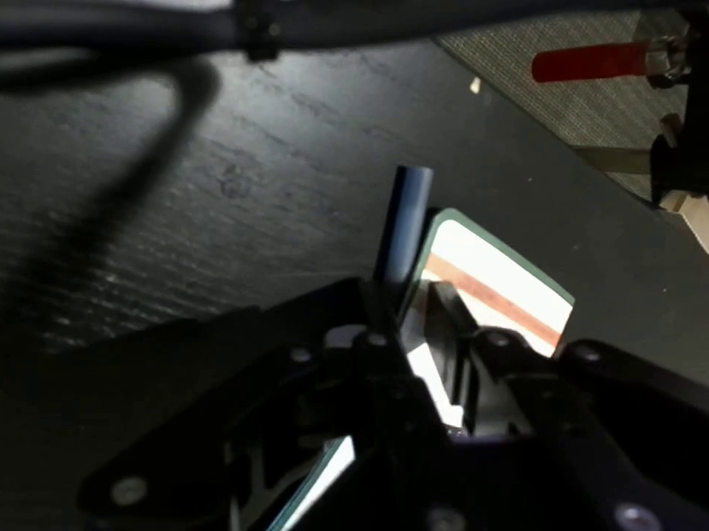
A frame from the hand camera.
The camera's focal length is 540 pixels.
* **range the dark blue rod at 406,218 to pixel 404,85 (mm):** 39
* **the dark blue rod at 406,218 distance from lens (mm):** 164
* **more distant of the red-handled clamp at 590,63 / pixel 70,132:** red-handled clamp at 590,63
